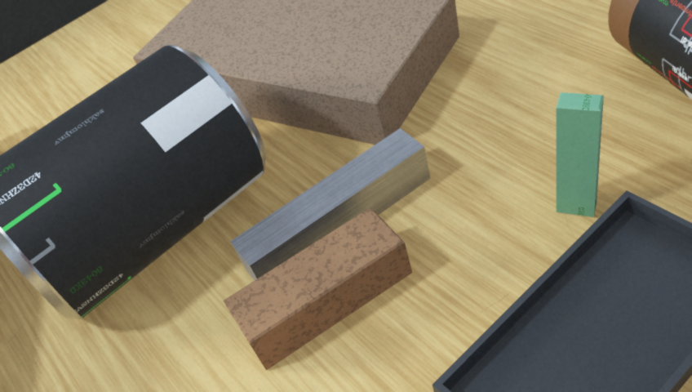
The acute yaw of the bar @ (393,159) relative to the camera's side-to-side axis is 35°.
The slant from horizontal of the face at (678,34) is 65°.
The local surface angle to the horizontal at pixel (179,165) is 69°.
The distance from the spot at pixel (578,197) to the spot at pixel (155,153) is 170mm.
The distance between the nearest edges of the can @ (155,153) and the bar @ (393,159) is 21mm.
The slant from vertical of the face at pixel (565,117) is 0°.
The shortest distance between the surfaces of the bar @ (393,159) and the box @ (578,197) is 58mm.
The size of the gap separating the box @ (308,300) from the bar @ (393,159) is 9mm.
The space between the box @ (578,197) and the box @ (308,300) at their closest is 65mm.
